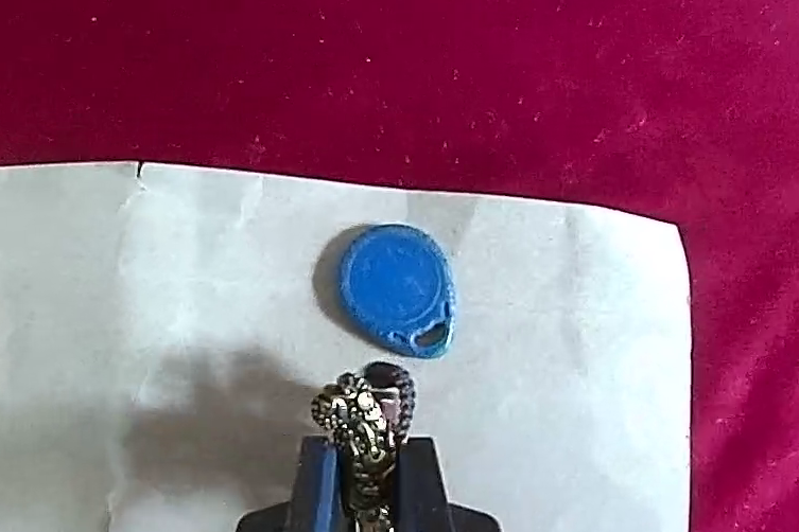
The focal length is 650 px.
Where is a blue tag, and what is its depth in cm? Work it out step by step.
Pixel: (393, 273)
Endpoints: (340, 291), (453, 291)
Size in pixels = 453 − 340 = 113 px
True size ≈ 2.7 cm
Depth = focal length × true size / size in pixels = 650 × 2.7 / 113 = 15.5 cm
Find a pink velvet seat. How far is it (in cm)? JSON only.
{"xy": [641, 20], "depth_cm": 18.6}
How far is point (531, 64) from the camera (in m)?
0.18
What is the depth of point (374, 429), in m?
0.12
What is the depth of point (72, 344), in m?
0.15
